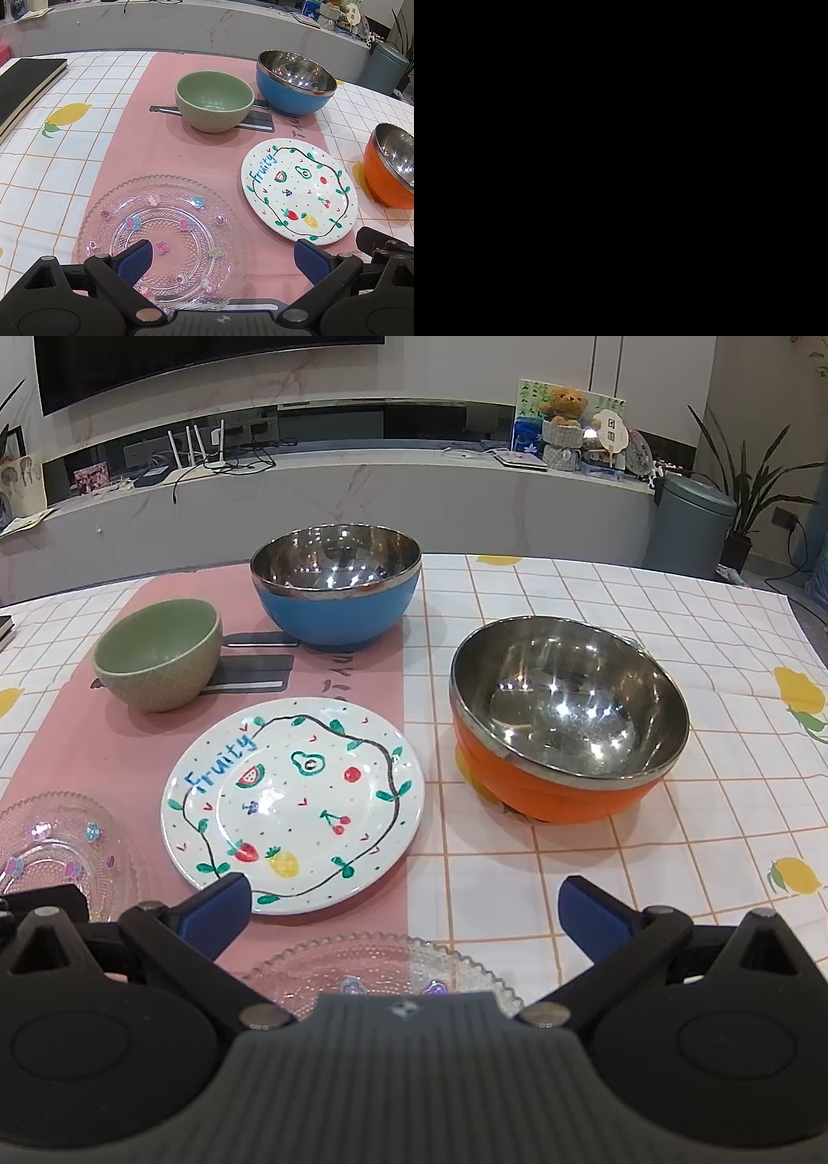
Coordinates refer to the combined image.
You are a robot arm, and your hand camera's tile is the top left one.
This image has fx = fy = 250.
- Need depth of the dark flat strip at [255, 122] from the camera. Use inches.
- Approximately 14.0in.
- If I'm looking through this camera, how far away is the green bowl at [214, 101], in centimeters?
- Looks like 34.8cm.
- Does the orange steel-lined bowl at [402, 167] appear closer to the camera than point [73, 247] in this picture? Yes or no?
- No.
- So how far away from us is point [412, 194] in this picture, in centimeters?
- Roughly 20.8cm.
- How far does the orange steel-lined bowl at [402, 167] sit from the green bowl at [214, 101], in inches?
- Estimated: 11.2in.
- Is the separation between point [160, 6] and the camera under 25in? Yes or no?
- No.
